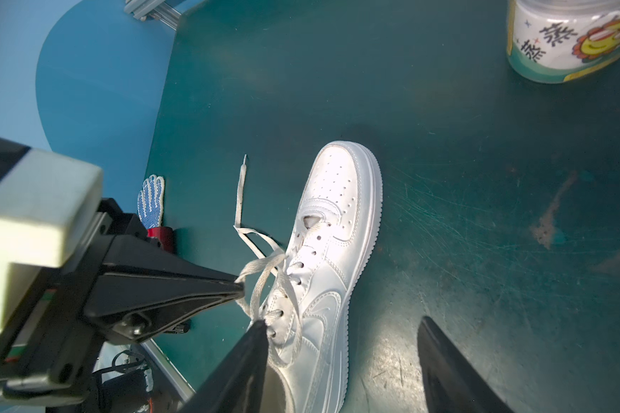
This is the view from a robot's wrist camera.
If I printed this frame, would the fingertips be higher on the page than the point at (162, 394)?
yes
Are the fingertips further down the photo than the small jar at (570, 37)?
yes
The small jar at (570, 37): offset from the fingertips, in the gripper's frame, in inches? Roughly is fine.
right 6in, up 4in and forward 4in
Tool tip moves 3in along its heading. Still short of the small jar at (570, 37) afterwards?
yes
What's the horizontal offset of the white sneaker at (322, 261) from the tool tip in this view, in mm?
left 11mm
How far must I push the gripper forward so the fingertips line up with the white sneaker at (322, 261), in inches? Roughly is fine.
4in
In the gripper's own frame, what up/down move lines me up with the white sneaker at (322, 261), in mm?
down 55mm
